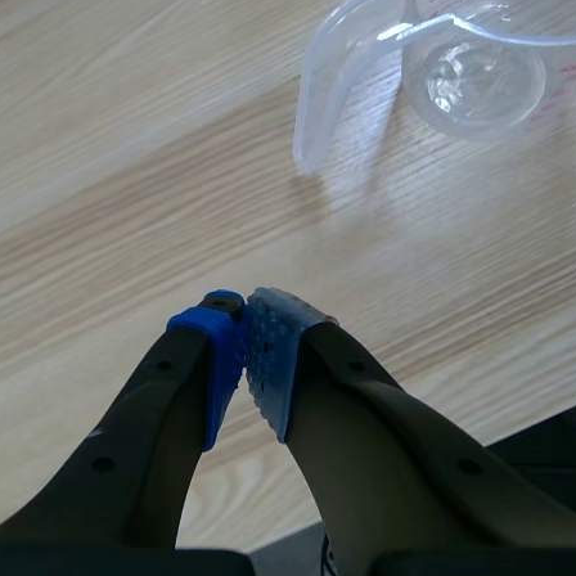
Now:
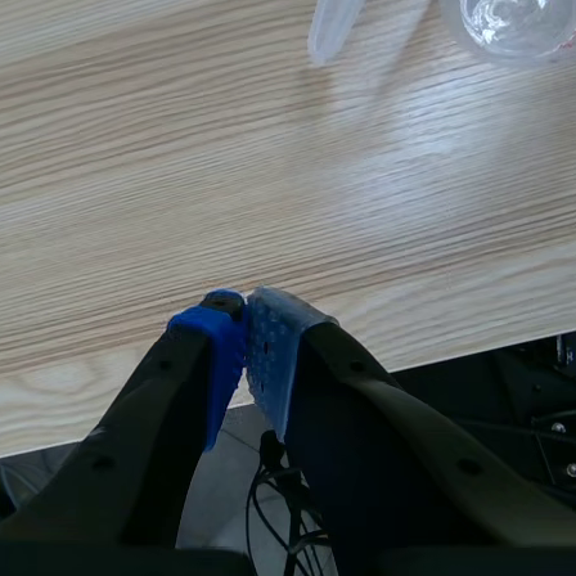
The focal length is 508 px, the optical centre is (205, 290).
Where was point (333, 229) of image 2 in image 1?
[360, 327]
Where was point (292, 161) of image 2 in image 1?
[304, 268]
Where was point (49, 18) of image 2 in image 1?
[45, 175]
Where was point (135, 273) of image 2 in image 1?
hidden
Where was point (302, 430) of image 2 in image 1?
on the gripper
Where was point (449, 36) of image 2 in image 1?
[421, 120]
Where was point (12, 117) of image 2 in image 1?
[29, 276]
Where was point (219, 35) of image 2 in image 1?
[207, 161]
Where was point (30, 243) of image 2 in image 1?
[70, 396]
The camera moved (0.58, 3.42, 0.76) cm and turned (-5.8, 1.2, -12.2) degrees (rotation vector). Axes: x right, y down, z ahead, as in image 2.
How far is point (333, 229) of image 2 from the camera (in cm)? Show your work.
In image 1: (360, 327)
Lens distortion: small
Without the rotation = (360, 327) rotated by (5.8, -1.2, 12.2) degrees = (342, 306)
Disparity in y = 306 − 229 = 77 px
Pixels from centre = 306 − 290 = 16 px
Depth = (focal length × move down − pixels from centre × move ahead) / disparity = (508 × 3.42 − 16 × 0.76) / 77 = (1737.36 − 12.16) / 77 = 1725.2 / 77 = 22.4 cm
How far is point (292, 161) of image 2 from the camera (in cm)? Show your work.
In image 1: (304, 268)
Lens distortion: small
Without the rotation = (304, 268) rotated by (5.8, -1.2, 12.2) degrees = (302, 237)
Disparity in y = 237 − 161 = 76 px
Pixels from centre = 237 − 290 = -53 px
Depth = (focal length × move down − pixels from centre × move ahead) / disparity = (508 × 3.42 − (-53) × 0.76) / 76 = (1737.36 − (-40.28)) / 76 = 1777.64 / 76 = 23.4 cm
